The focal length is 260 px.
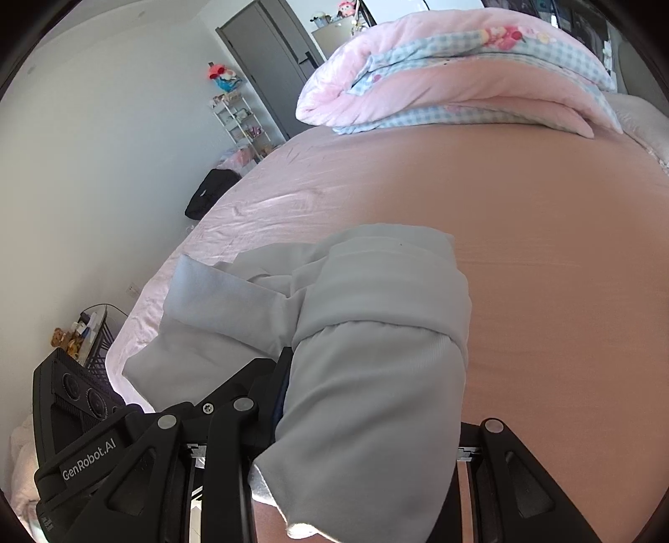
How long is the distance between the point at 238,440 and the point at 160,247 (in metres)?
2.093

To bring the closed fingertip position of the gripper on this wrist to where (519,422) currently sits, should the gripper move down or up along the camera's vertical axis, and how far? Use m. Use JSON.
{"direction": "down", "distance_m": 0.064}

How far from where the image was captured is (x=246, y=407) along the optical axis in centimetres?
7.6

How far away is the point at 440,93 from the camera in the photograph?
0.443 m

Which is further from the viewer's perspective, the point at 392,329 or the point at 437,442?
the point at 392,329

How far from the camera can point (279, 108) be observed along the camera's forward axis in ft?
7.455

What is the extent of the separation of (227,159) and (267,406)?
2337 mm

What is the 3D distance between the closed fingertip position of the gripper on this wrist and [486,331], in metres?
0.153

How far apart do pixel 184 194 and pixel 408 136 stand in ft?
6.232

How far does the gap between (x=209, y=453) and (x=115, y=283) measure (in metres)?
1.999

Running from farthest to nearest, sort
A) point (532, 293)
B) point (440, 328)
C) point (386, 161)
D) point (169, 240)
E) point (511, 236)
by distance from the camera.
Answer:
point (169, 240) > point (386, 161) > point (511, 236) > point (532, 293) > point (440, 328)

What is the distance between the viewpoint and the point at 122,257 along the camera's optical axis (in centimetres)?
137.9

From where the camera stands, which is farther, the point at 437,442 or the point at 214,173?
the point at 214,173

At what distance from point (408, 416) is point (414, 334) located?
0.088ft

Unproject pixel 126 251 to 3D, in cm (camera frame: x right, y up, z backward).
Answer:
(-151.7, 28.2, -140.4)

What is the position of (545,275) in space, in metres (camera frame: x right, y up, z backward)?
(0.219, 0.016, -0.200)

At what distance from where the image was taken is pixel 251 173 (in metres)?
0.997

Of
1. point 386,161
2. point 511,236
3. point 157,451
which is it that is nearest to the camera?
point 157,451

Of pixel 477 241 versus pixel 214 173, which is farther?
pixel 214 173

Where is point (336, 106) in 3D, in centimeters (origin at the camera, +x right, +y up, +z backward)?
(0.4, 52.7, -59.8)

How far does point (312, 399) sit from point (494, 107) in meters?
0.717

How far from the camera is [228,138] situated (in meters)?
2.022

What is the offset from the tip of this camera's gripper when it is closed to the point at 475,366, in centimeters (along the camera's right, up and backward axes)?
(11.7, -2.8, -5.7)

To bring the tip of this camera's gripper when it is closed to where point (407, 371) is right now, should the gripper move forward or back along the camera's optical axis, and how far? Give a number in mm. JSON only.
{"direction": "back", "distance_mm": 57}

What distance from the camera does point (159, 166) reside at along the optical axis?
1533mm

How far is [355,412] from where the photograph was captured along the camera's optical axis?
2.60 inches

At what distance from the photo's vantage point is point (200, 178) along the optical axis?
186.3cm
